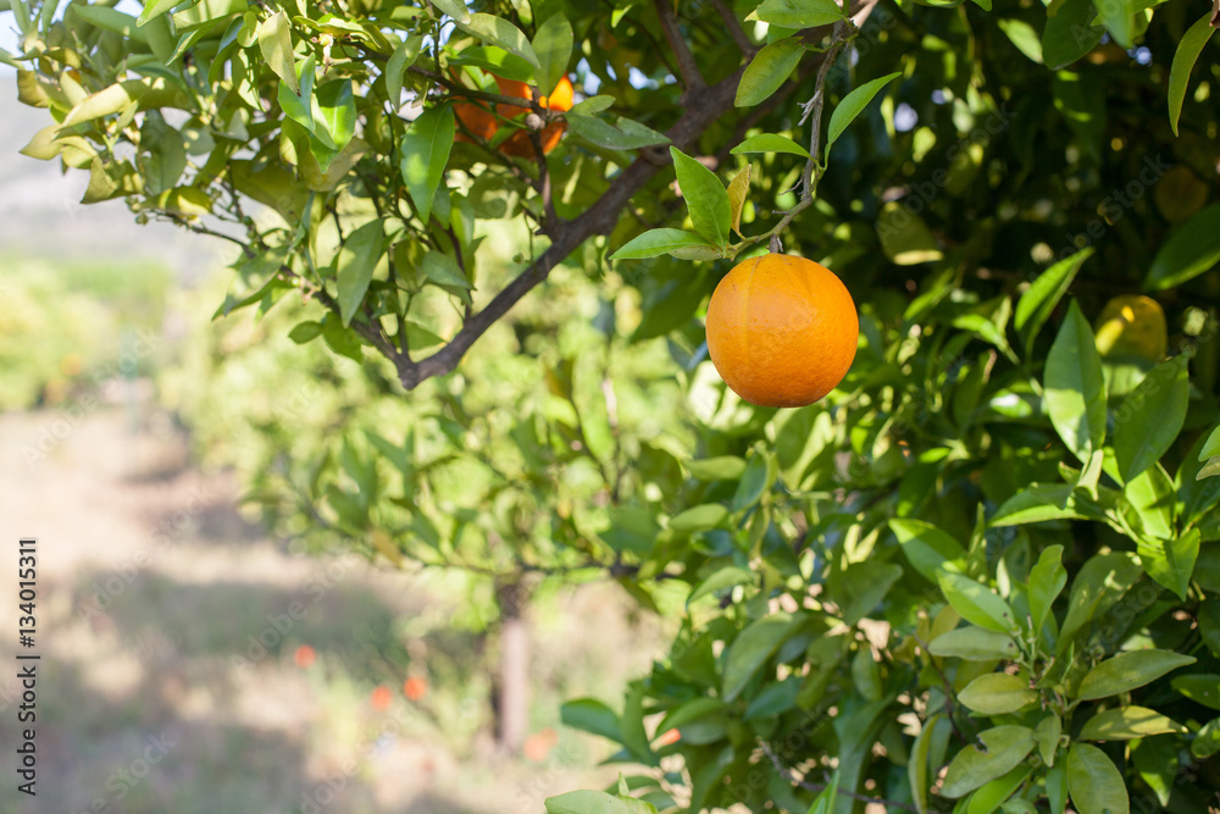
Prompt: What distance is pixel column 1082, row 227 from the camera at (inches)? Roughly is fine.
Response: 30in

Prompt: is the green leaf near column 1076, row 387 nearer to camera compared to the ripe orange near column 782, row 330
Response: no

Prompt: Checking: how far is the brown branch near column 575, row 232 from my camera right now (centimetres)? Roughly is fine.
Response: 59cm

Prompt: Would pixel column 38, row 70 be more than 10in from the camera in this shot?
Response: yes

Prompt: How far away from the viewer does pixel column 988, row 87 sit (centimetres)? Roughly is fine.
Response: 77cm

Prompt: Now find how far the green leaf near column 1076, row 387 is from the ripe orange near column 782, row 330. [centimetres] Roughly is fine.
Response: 19cm

